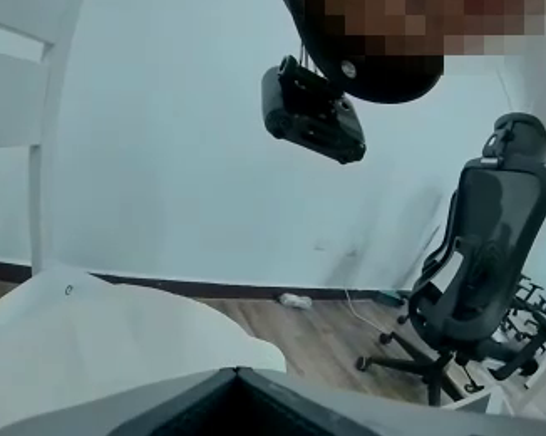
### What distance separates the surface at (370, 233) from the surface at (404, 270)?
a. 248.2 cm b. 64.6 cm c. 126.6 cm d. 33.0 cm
b

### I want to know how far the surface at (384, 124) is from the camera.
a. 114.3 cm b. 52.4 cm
a

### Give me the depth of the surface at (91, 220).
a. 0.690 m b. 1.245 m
a

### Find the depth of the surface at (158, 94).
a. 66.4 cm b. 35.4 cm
a

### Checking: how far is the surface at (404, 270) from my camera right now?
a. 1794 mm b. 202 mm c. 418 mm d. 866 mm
a

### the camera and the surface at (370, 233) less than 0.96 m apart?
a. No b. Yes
a

